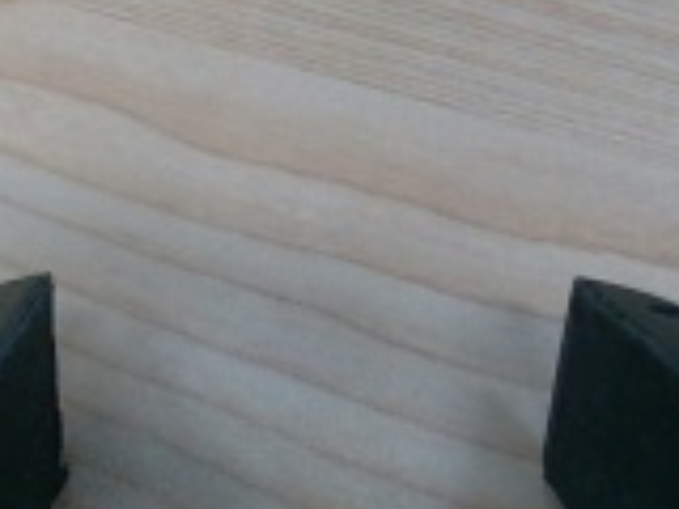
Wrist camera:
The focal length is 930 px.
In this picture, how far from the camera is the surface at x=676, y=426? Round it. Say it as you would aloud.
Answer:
Eight centimetres.
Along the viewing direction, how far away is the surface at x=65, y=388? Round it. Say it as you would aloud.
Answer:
Eleven centimetres.
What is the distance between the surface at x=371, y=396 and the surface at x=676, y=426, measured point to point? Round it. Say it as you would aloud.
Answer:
Four centimetres.
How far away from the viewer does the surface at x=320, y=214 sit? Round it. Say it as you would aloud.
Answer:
Thirteen centimetres.
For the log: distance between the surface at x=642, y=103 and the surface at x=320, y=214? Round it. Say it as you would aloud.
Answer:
Five centimetres.
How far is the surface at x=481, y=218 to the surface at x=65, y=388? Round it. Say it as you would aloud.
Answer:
Six centimetres.
